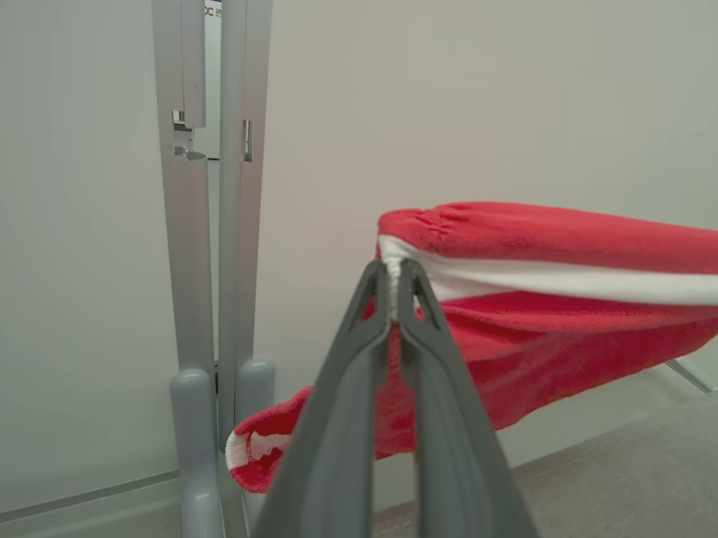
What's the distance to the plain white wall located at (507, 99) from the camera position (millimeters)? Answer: Around 369 millimeters
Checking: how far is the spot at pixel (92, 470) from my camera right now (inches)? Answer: Around 17.1 inches
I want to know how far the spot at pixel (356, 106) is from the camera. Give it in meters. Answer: Around 0.330 meters
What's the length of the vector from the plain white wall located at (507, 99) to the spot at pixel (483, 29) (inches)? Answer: Around 2.8 inches
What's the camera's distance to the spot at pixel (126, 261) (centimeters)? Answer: Around 33.9 centimeters
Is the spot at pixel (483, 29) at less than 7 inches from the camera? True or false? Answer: False
